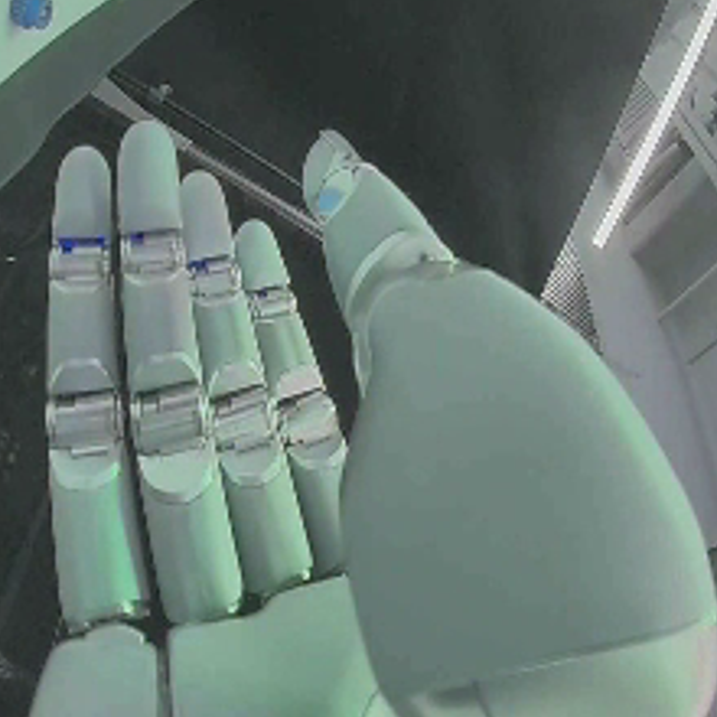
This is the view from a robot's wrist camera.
How much farther than the spot at pixel (115,8) is the spot at pixel (340,109) from the camera, in metres?
About 0.805 metres further away.

How much farther than the spot at pixel (83,14) is the spot at pixel (643,252) from the camera, in metres?
About 2.487 metres further away.

How much farther than the spot at pixel (467,79) is the spot at pixel (708,70) from the camera, in metres?
About 1.312 metres further away.

From the camera, how far is the spot at pixel (715,177), in metres?
Approximately 1.909 metres.

